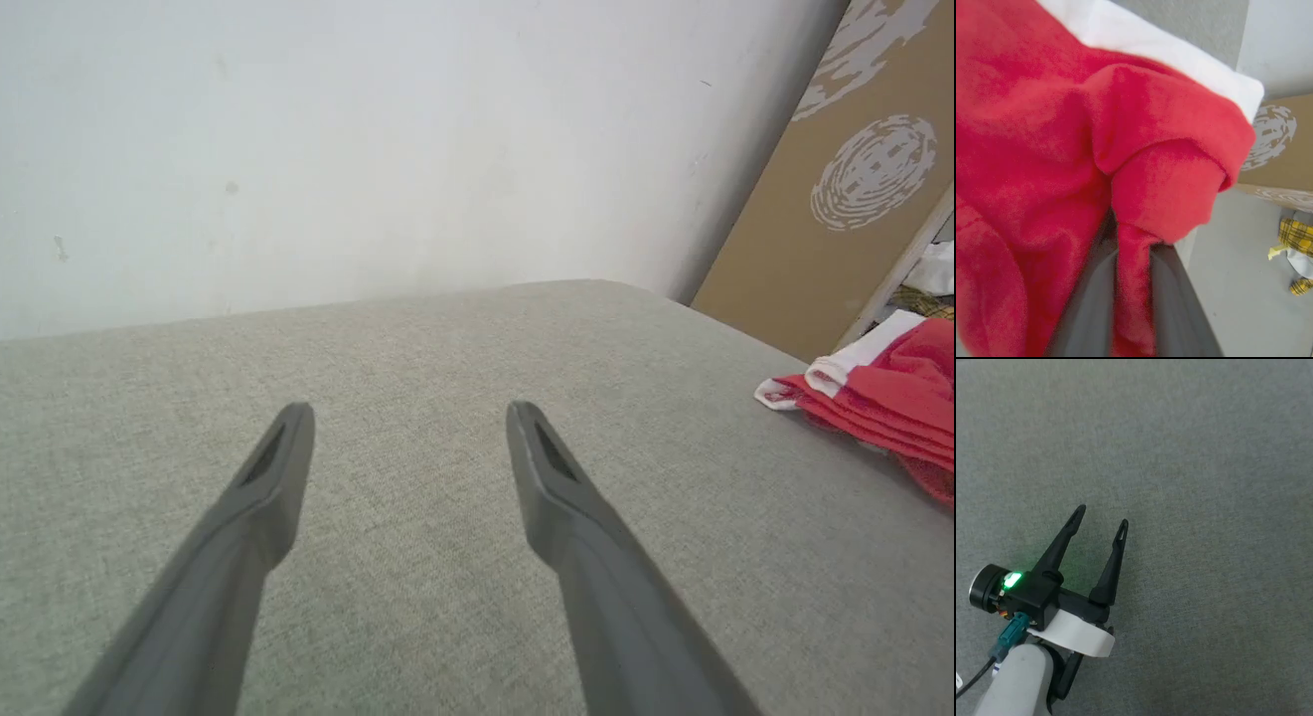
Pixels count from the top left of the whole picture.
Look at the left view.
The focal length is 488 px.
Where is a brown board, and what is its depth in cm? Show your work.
Location: (869, 169)
Edges: (800, 101), (941, 194)
Span in the image = √((941 − 800)² + (194 − 101)²) = 169 px
Actual span ≈ 25.3 cm
Distance = focal length × actual span ÷ span in the image = 488 × 25.3 ÷ 169 = 73.1 cm
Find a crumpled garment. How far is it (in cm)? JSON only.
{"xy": [929, 417], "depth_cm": 25.6}
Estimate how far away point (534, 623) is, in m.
0.150
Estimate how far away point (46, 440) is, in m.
0.177
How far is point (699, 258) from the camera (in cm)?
97.1
